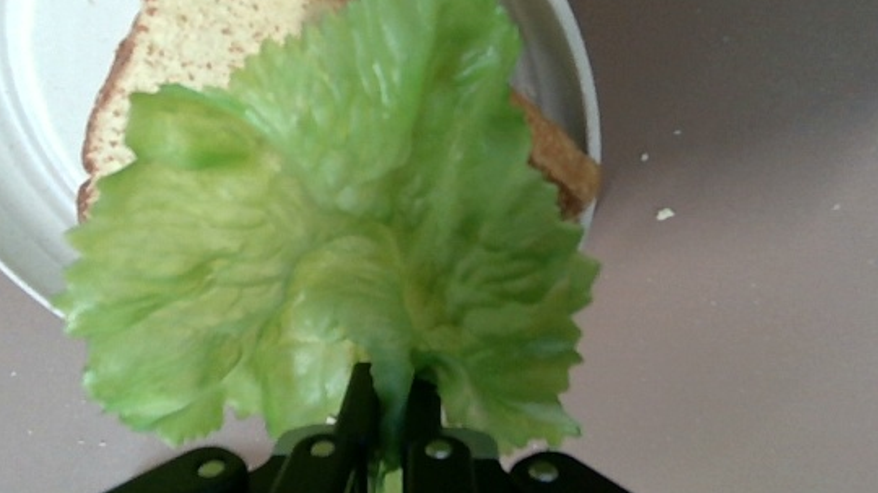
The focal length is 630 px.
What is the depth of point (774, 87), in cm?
16.4
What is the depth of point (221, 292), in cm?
14.3
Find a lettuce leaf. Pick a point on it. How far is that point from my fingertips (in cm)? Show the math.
Where the fingertips would meet: at (399, 402), depth ~ 16.4 cm
Lettuce leaf: at (330, 212), depth ~ 14.4 cm
Forward = object depth - fingertip depth = 14.4 - 16.4 = -2.0 cm
Right of the fingertips ~ -1.4 cm
Down from the fingertips ~ -5.1 cm
Straight-line distance = sqrt(forward**2 + right**2 + down**2) = sqrt((-2.0)**2 + (-1.4)**2 + (-5.1)**2) = 5.7 cm
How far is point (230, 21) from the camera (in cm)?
14.6
